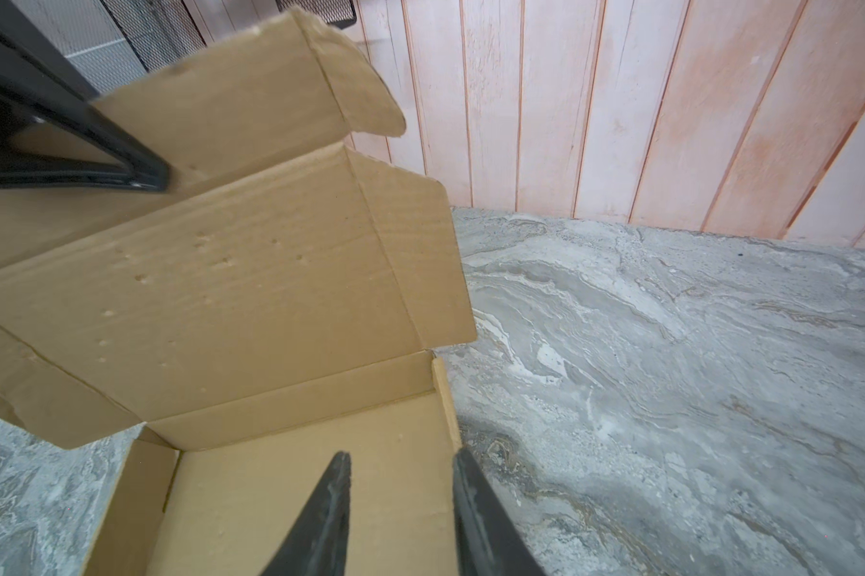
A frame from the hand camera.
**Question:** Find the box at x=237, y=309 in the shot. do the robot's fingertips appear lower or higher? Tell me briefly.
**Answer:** The robot's fingertips are lower in the shot.

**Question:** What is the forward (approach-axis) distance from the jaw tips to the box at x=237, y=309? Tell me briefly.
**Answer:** Roughly 12.1 centimetres.

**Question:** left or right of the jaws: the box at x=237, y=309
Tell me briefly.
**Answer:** Left, judging by the image.

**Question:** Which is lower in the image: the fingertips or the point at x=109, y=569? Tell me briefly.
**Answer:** In the image, the point at x=109, y=569 appears lower than the fingertips.

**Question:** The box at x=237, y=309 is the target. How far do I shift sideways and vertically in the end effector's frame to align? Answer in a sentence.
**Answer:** It's 10.3 centimetres to the left and 2.3 centimetres down in the gripper's frame.

